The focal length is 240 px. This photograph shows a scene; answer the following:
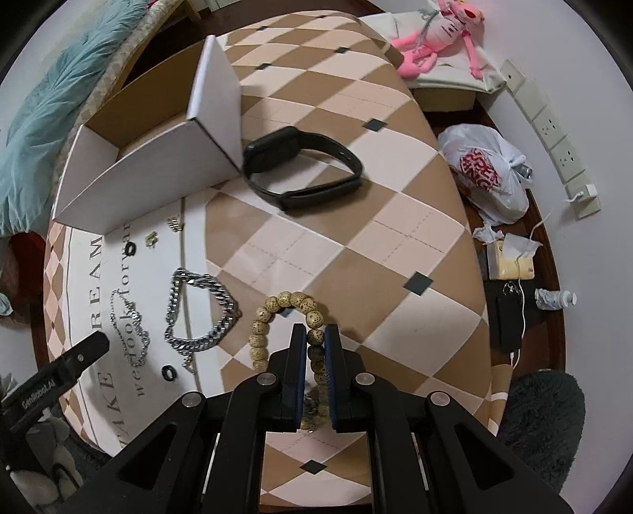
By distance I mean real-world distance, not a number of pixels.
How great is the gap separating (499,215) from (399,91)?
525mm

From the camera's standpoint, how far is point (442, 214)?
0.14 m

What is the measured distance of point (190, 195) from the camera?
17.4 centimetres

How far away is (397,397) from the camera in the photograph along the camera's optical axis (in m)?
0.07

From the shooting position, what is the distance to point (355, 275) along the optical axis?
0.481ft

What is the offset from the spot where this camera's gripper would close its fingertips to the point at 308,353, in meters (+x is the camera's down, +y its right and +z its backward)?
(0.008, -0.004, 0.004)

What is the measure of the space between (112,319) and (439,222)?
0.29 metres

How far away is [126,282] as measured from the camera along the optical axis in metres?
0.17

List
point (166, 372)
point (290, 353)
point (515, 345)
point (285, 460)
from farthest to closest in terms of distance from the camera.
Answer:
point (515, 345) → point (166, 372) → point (285, 460) → point (290, 353)

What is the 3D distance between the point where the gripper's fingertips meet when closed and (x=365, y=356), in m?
0.04

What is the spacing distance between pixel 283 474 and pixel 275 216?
0.19 meters

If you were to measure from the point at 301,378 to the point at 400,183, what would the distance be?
0.13 metres

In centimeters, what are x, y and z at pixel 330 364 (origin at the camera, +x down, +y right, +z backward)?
(3.7, 0.6, -8.9)

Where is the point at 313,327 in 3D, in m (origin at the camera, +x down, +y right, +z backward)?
(0.032, 0.000, -0.129)

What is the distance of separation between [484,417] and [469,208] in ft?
1.95

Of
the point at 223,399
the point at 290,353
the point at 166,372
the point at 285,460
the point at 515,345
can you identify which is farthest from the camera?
the point at 515,345

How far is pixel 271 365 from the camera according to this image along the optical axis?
0.294 ft

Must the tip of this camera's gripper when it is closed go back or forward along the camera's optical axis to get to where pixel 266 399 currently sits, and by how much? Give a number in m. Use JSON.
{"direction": "back", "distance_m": 0.059}

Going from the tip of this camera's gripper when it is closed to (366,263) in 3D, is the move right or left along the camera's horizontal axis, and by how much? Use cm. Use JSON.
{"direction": "right", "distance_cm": 3.1}

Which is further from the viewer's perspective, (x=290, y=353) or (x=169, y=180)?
(x=169, y=180)

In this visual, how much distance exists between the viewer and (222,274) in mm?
160

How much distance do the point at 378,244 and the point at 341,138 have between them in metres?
0.08

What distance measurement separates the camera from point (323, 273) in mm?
150

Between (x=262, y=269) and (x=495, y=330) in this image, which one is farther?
(x=495, y=330)

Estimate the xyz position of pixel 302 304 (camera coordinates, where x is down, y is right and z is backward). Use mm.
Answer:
(19, -7, -133)

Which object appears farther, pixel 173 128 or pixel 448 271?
pixel 448 271

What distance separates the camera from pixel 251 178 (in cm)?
16.6
